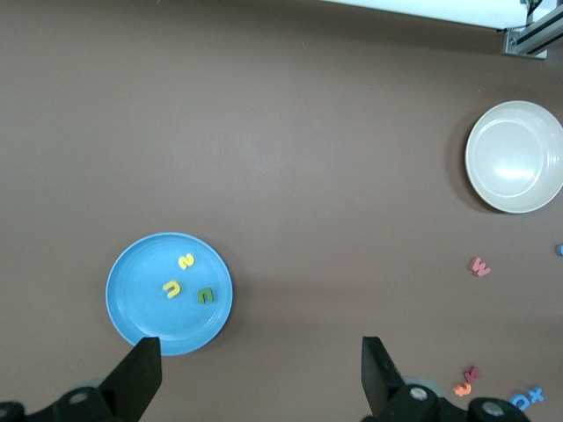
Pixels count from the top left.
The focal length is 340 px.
Query: Say the depth of the blue plate @ (140, 302). A rough figure will do.
Result: 22 in
Query: Camera-to-point (449, 208) range? A rough figure will do.
Result: 24 in
Query: Quick sanity check: point (467, 159) more than 10 in out from the camera?
Result: yes
Query: Tell me how far into the scene point (405, 338) sits, measured from the camera. A rough figure will do.
Result: 24 in
Query: What's the distance from my viewpoint to point (275, 120)? A rough figure will do.
Result: 23 in
Query: Is point (445, 248) more distant from the camera than 10 in?
Result: yes
Query: Can you tell how far point (397, 279) is from the camera? A rough figure will do.
Result: 24 in
